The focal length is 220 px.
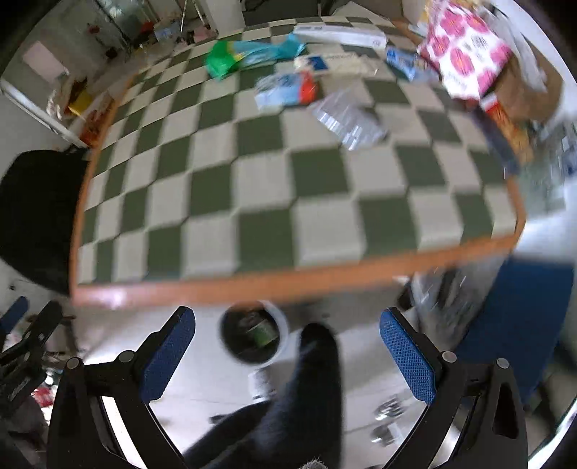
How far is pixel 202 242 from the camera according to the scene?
0.882 ft

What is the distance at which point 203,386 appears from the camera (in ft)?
2.948

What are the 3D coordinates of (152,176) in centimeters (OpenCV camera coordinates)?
(-22.0, -11.2, 30.4)

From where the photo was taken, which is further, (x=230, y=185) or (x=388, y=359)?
(x=388, y=359)

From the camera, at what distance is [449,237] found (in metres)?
0.232

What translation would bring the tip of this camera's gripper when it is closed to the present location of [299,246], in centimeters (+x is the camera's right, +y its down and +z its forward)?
(1.3, -3.5, 12.4)

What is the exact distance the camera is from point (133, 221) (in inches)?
11.50

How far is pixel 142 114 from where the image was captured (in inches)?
13.78

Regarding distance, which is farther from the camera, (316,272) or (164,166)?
(164,166)

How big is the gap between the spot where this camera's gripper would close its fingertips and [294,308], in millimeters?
833

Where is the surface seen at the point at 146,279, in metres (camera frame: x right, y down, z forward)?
(-0.201, 0.049, 0.270)

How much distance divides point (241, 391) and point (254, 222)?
0.961 meters

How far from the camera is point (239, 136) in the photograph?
0.295 meters

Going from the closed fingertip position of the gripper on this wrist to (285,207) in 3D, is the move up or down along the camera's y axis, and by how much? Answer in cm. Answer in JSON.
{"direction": "up", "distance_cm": 8.2}

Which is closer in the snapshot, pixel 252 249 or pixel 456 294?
pixel 252 249

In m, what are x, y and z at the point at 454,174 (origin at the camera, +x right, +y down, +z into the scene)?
(0.246, -0.104, 0.246)

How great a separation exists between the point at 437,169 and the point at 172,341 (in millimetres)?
348

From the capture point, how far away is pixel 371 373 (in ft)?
2.720

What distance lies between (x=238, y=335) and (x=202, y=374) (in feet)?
1.304

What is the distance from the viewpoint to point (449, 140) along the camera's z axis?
0.257 m

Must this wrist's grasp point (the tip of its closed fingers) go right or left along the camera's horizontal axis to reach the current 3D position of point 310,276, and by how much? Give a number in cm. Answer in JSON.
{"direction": "right", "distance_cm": 2.5}

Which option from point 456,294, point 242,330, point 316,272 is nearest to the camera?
point 316,272

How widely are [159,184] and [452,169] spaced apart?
446 mm

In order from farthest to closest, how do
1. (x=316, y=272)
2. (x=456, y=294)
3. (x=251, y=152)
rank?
(x=456, y=294) > (x=251, y=152) > (x=316, y=272)

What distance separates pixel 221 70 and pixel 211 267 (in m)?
0.358

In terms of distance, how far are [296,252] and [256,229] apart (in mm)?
55

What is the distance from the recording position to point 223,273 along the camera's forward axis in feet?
0.846
